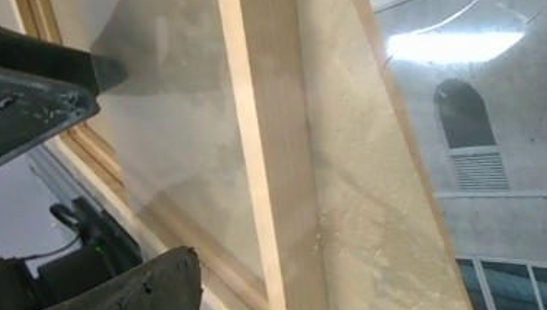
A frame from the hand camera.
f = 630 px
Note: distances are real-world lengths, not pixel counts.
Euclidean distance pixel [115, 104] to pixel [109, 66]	29 millimeters
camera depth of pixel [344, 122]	212 millimeters
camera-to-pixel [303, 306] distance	266 millimeters
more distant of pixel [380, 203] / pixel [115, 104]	pixel [115, 104]
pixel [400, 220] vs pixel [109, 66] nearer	pixel [400, 220]
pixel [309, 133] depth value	233 millimeters
